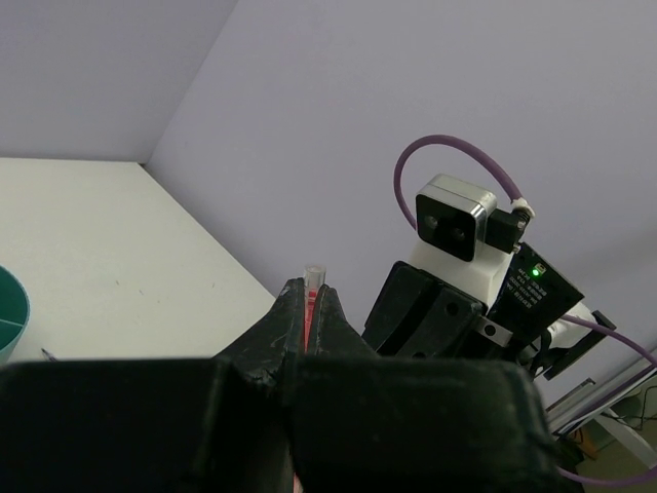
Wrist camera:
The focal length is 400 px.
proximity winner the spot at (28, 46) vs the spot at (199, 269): The spot at (28, 46).
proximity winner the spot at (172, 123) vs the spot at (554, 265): The spot at (554, 265).
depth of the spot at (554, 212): 68.0 cm.
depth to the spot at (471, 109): 69.9 cm.
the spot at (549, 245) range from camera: 69.1 cm.
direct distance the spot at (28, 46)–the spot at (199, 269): 42.1 cm.
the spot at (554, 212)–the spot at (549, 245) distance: 5.9 cm.
